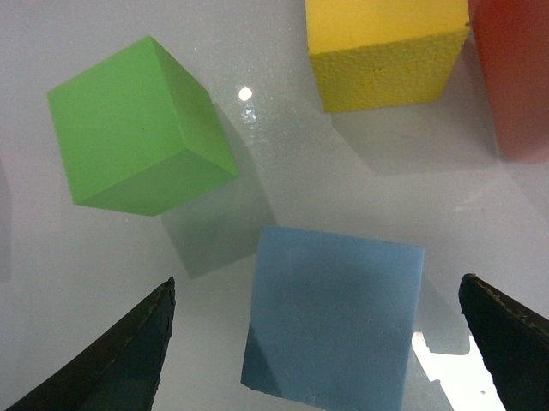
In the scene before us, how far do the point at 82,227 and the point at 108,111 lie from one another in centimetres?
11.4

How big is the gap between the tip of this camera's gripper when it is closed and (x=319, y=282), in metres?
0.01

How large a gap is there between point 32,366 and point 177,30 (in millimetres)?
247

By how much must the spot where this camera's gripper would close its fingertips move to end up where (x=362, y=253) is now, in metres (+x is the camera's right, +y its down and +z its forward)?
(0.020, -0.008, 0.008)

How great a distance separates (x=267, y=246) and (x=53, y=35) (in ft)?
0.83

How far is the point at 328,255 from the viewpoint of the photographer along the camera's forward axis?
111 mm

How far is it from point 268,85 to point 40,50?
7.12 inches

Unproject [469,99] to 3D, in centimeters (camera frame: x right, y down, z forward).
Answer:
(10.3, -5.8, 17.9)

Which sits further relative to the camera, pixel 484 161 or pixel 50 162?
pixel 50 162

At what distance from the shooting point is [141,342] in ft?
0.26

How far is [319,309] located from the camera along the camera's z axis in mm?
109

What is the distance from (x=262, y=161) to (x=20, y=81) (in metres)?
0.20

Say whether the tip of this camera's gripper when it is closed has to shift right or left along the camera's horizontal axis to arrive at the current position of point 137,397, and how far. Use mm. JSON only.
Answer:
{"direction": "left", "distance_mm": 40}

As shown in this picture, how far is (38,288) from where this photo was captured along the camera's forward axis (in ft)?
0.77

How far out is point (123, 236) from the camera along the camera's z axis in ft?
0.73

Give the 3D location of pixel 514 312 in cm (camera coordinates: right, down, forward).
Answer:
(5.7, 2.4, 8.1)

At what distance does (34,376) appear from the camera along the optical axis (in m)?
0.23

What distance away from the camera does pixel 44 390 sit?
63 millimetres

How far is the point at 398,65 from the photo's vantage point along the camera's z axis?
5.76 inches

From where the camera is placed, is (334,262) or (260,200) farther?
(260,200)

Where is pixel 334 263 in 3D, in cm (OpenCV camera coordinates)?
(1.9, 1.7, 11.0)

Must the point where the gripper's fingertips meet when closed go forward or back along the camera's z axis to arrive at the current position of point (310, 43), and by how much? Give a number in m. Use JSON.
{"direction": "forward", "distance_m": 0.038}

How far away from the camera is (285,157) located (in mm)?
202

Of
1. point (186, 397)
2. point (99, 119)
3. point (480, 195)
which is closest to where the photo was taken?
point (99, 119)

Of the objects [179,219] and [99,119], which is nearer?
[99,119]

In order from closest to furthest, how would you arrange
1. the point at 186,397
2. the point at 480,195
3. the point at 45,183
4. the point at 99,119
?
the point at 99,119 < the point at 480,195 < the point at 186,397 < the point at 45,183

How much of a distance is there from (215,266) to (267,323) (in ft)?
0.32
